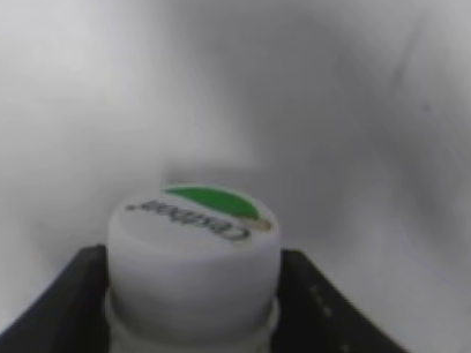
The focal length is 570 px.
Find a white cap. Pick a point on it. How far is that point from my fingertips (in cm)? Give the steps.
Where the fingertips would meet: pixel (190, 307), depth: about 12.0 cm
White cap: pixel (194, 249), depth: about 9.5 cm
Forward = object depth - fingertip depth = 9.5 - 12.0 = -2.5 cm
Right of the fingertips: about 0.0 cm
Down from the fingertips: about -1.7 cm
Distance = sqrt(forward^2 + right^2 + down^2) = sqrt((-2.5)^2 + 0.0^2 + (-1.7)^2) = 3.0 cm
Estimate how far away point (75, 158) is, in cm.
13.5
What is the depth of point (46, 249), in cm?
14.1
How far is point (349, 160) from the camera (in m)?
0.14
